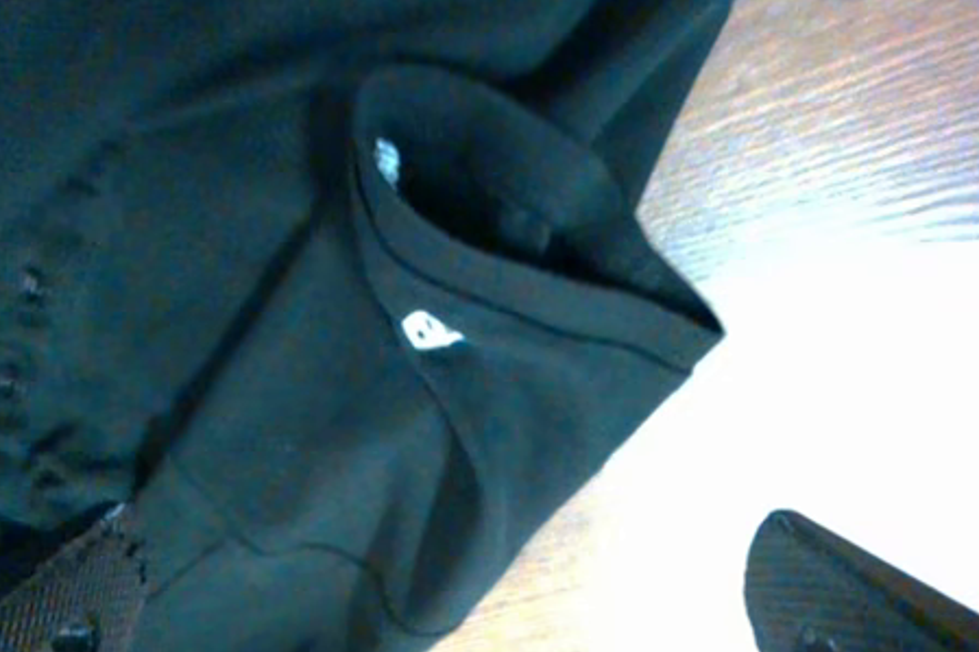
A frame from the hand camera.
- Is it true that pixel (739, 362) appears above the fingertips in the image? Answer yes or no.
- yes
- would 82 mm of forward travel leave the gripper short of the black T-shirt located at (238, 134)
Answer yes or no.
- yes
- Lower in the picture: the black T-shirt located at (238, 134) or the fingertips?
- the fingertips
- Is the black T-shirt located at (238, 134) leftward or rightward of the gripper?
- left
